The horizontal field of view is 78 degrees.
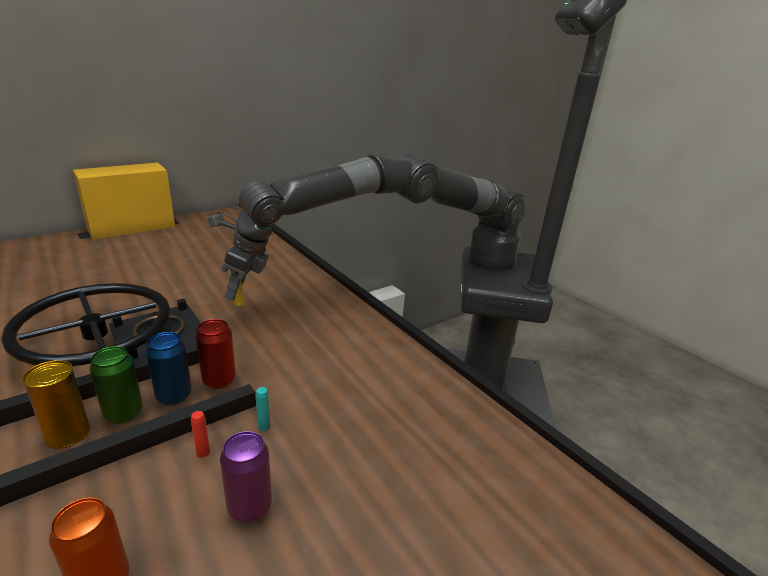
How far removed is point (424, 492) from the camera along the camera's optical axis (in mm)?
697

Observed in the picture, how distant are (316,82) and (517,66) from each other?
1.093 meters

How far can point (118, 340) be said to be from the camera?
94.5 centimetres

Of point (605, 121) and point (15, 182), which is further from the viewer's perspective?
point (605, 121)

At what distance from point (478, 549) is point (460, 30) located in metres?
1.971

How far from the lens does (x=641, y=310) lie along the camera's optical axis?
283.0 centimetres

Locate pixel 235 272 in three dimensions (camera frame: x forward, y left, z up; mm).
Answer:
(1004, 313, 33)

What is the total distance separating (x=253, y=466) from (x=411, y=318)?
2.020 m

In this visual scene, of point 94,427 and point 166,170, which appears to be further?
point 166,170

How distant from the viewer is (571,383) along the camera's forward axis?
234.6cm

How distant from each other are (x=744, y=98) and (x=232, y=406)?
2.607 metres

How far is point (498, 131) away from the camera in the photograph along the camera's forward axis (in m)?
2.380

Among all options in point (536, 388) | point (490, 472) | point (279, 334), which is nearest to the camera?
point (490, 472)

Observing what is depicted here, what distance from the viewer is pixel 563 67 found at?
247.5 centimetres

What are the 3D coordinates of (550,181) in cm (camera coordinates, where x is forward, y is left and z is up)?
(283.3, -98.8, 63.2)

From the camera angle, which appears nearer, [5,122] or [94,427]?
[94,427]

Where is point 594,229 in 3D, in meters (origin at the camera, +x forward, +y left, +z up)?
(2.947, -1.300, 0.361)

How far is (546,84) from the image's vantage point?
2.450 m

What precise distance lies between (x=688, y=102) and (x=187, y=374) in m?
2.660

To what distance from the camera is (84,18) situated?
1247mm

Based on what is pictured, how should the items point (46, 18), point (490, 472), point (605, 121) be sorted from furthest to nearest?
point (605, 121) → point (46, 18) → point (490, 472)

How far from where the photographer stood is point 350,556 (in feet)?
1.984

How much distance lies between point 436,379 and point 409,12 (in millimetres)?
1506
